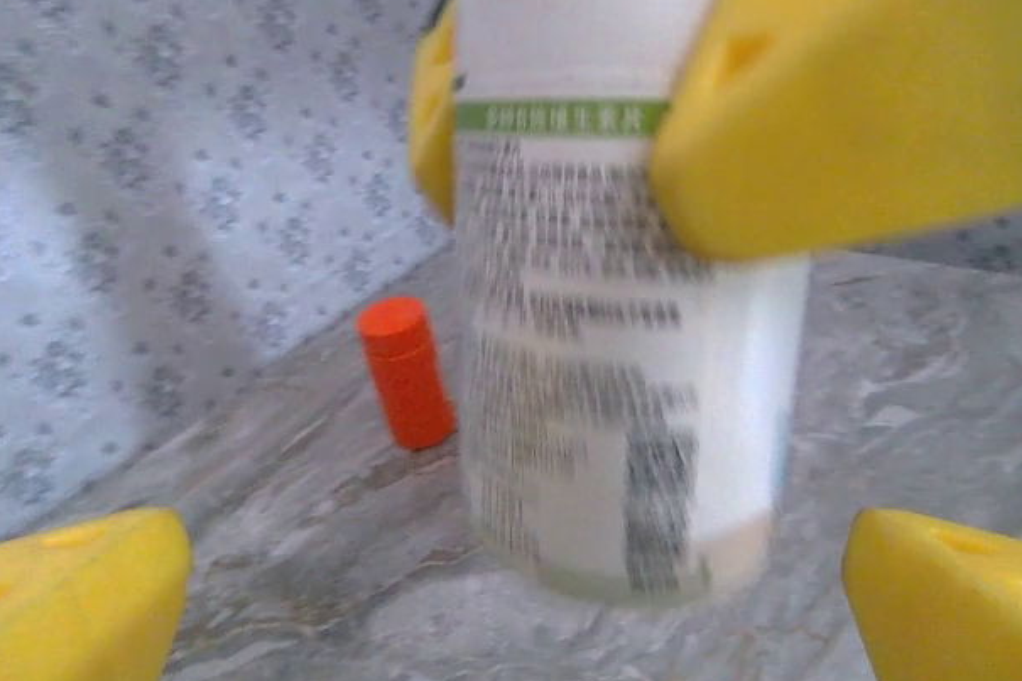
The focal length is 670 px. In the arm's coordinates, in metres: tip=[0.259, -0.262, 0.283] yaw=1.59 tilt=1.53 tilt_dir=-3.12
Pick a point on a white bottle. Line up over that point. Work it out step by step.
White bottle: pixel (625, 399)
Spot straight below the gripper: (514, 547)
Gap right in the picture: about 0.017 m
Gap up in the picture: about 0.000 m
Picture right, in the arm's axes = (cos(yaw), sin(yaw)) = (cos(1.59), sin(1.59)) = (-0.019, 1.000)
Picture up, in the arm's axes = (-sin(yaw), cos(yaw)) = (-1.000, -0.019)
Move = gap right * picture right + gap up * picture up = 0.017 * (-0.019, 1.000) + 0.000 * (-1.000, -0.019) = (0.000, 0.017) m
Target = tip + move = (0.259, -0.262) + (0.000, 0.017) = (0.259, -0.245) m
Distance to move = sqrt(0.000^2 + 0.017^2) = 0.017 m
Lined up before the move (within 0.02 m)? 0.017 < 0.02, so yes
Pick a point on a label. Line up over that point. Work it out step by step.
Label: pixel (581, 414)
Spot straight below the gripper: (514, 547)
Gap right in the picture: about 0.012 m
Gap up in the picture: about 0.001 m
Picture right, in the arm's axes = (cos(yaw), sin(yaw)) = (cos(1.59), sin(1.59)) = (-0.019, 1.000)
Picture up, in the arm's axes = (-sin(yaw), cos(yaw)) = (-1.000, -0.019)
Move = gap right * picture right + gap up * picture up = 0.012 * (-0.019, 1.000) + 0.001 * (-1.000, -0.019) = (-0.001, 0.012) m
Target = tip + move = (0.259, -0.262) + (-0.001, 0.012) = (0.258, -0.250) m
Distance to move = sqrt((-0.001)^2 + 0.012^2) = 0.012 m
Lined up before the move (within 0.02 m)? 0.012 < 0.02, so yes
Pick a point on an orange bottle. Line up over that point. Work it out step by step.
Orange bottle: pixel (392, 326)
Spot straight below the gripper: (514, 547)
Gap right in the picture: about -0.110 m
Gap up in the picture: about 0.334 m
Picture right, in the arm's axes = (cos(yaw), sin(yaw)) = (cos(1.59), sin(1.59)) = (-0.019, 1.000)
Picture up, in the arm's axes = (-sin(yaw), cos(yaw)) = (-1.000, -0.019)
Move = gap right * picture right + gap up * picture up = -0.110 * (-0.019, 1.000) + 0.334 * (-1.000, -0.019) = (-0.332, -0.116) m
Target = tip + move = (0.259, -0.262) + (-0.332, -0.116) = (-0.073, -0.378) m
Distance to move = sqrt((-0.332)^2 + (-0.116)^2) = 0.352 m
Lined up before the move (within 0.02 m)? 0.352 >= 0.02, so no
